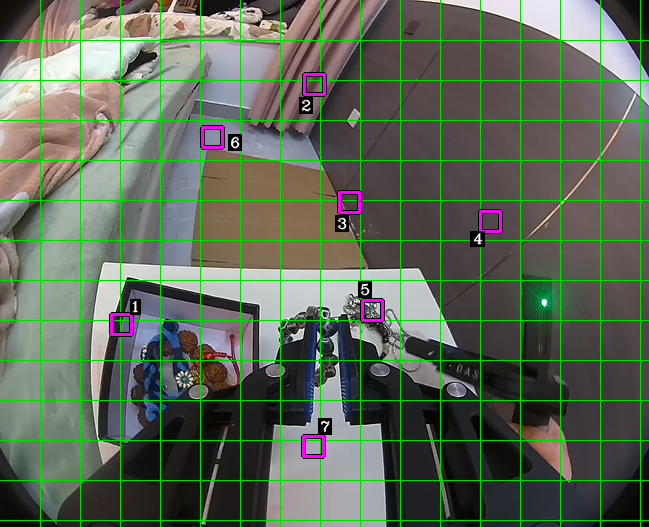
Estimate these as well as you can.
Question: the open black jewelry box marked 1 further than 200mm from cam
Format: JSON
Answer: {"estimate": false}

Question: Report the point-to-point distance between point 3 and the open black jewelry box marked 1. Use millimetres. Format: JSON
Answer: {"estimate_mm": 1153}

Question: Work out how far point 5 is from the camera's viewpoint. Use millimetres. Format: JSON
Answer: {"estimate_mm": 300}

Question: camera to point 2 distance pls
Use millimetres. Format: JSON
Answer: {"estimate_mm": 1252}

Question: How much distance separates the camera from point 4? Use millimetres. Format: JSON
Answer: {"estimate_mm": 597}

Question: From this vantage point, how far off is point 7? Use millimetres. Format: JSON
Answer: {"estimate_mm": 177}

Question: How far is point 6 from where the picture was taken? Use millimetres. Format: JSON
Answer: {"estimate_mm": 1169}

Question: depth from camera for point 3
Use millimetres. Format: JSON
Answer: {"estimate_mm": 1201}

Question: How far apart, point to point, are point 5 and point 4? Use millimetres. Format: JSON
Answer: {"estimate_mm": 539}

